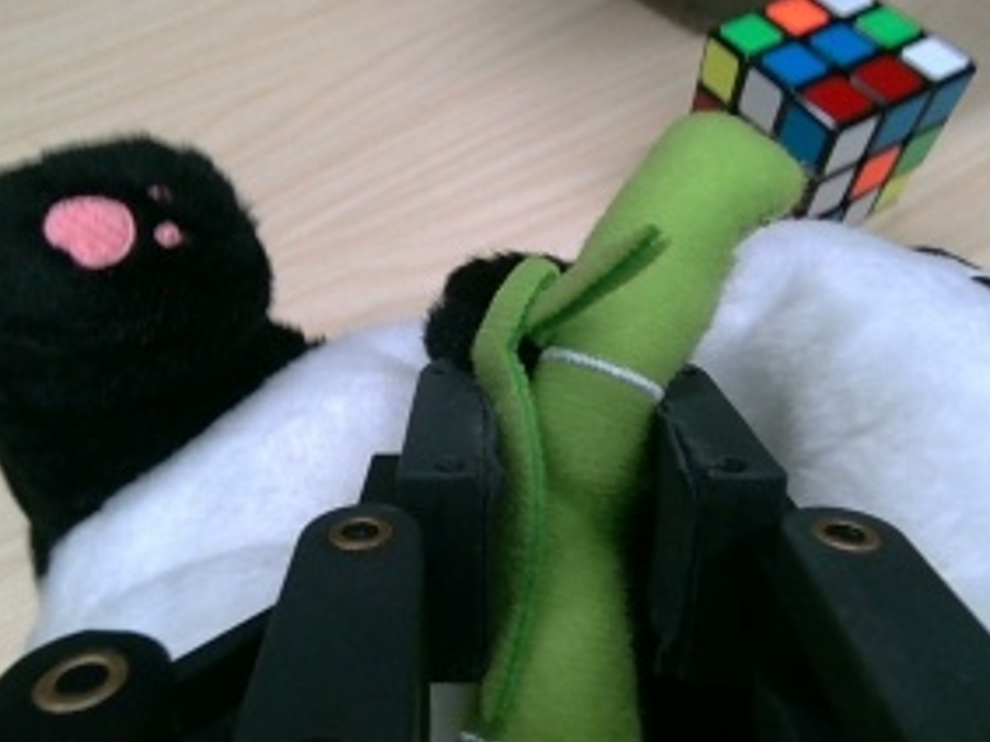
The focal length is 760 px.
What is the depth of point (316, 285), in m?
0.257
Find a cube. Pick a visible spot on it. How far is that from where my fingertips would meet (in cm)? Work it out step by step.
Where the fingertips would meet: at (557, 428), depth ≈ 11.4 cm
Cube: at (823, 68), depth ≈ 22.1 cm
Forward = object depth − fingertip depth = 22.1 − 11.4 = 10.7 cm
Right of the fingertips ≈ 8.7 cm
Down from the fingertips ≈ -9.8 cm
Total distance = √(forward² + right² + down²) = √(10.7² + 8.7² + (-9.8)²) = 16.9 cm
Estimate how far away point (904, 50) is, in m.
0.224
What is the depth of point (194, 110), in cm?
30.9
